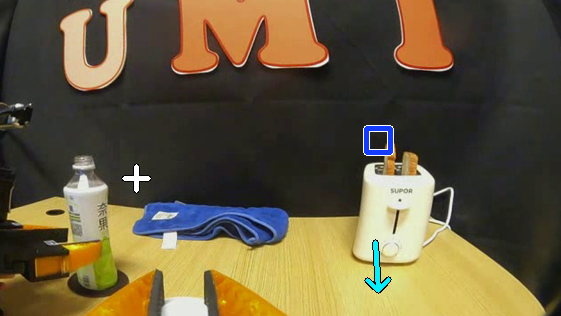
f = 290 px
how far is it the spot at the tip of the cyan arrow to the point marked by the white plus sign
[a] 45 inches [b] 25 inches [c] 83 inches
[b]
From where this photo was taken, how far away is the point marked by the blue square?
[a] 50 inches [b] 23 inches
[b]
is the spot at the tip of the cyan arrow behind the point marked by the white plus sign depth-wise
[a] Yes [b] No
[b]
